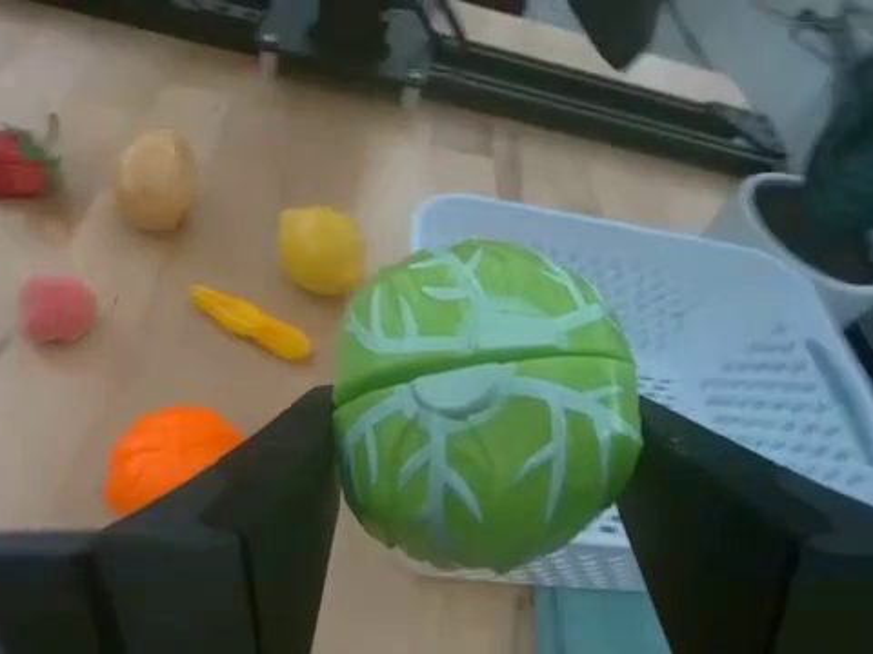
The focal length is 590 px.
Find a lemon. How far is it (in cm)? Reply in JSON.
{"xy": [321, 242], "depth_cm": 29.7}
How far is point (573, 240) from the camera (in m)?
0.279
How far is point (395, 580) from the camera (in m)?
0.240
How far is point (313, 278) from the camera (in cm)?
30.4
